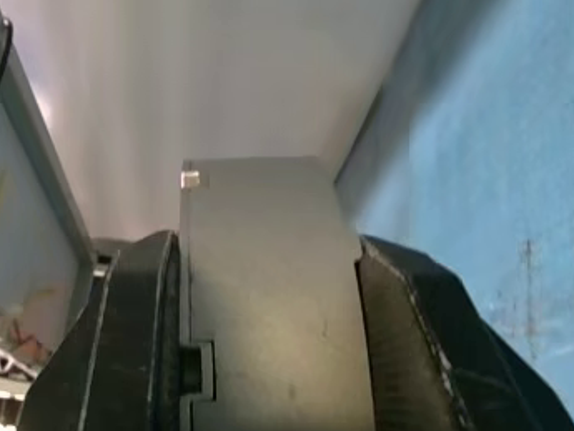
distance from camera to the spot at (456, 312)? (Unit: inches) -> It's roughly 3.0 in from the lens.
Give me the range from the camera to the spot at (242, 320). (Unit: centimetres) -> The camera is 8.6 cm from the spot at (242, 320).
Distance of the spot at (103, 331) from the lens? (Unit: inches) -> The spot at (103, 331) sits about 2.8 in away.
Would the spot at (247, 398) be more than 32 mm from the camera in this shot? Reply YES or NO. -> YES
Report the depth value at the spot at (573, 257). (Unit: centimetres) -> Somewhere near 31.1 cm.
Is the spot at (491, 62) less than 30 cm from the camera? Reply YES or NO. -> NO
